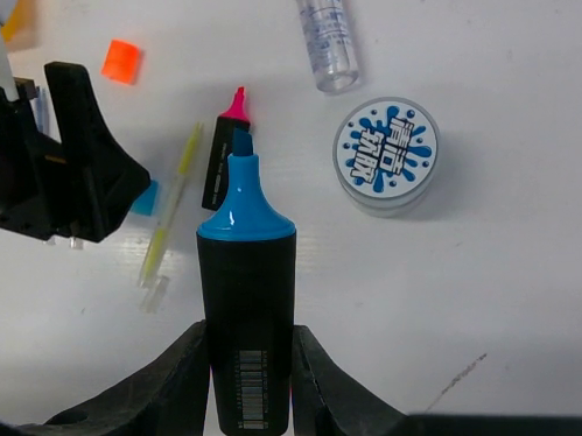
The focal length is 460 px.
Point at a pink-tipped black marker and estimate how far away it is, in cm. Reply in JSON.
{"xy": [232, 119], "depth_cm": 35.5}
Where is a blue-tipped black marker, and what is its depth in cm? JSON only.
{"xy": [249, 241], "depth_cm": 12.0}
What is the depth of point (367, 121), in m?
0.28
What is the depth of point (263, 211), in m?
0.12
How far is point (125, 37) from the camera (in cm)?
39.5
